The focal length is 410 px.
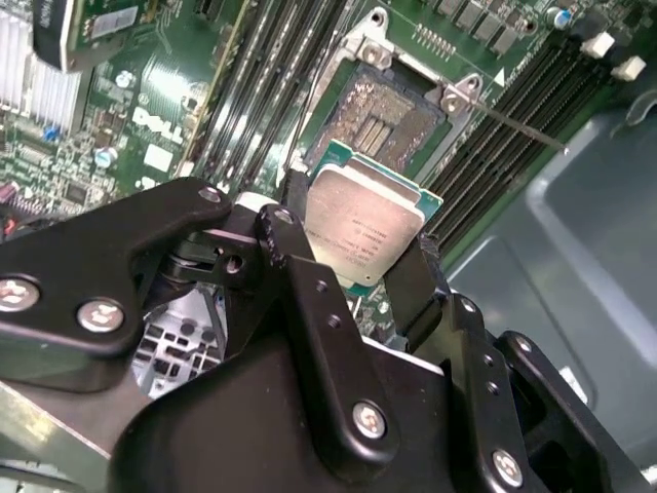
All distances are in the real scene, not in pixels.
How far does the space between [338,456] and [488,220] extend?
21.0 cm

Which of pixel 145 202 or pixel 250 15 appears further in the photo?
pixel 250 15

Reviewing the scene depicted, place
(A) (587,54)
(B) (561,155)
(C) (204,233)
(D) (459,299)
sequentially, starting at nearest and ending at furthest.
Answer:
1. (C) (204,233)
2. (D) (459,299)
3. (A) (587,54)
4. (B) (561,155)

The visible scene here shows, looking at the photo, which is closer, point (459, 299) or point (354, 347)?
point (354, 347)

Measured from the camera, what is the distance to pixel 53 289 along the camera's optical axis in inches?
2.39

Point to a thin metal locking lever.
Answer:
(526, 129)

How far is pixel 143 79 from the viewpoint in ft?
0.646

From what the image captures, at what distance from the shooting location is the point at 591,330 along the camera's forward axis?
16.1 cm

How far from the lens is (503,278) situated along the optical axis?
0.217 m

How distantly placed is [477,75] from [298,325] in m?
0.169

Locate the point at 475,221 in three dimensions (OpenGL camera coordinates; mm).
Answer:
(87, 13, -236)

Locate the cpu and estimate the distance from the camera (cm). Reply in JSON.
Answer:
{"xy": [361, 229], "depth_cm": 14.6}

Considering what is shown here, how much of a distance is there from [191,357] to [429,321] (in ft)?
0.755

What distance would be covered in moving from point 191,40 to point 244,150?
56 millimetres

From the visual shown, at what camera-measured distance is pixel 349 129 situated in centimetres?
20.8

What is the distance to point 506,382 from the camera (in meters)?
0.091

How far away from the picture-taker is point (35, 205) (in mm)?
238

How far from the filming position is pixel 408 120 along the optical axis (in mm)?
204

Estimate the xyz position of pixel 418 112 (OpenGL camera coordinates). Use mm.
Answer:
(45, 66, -202)
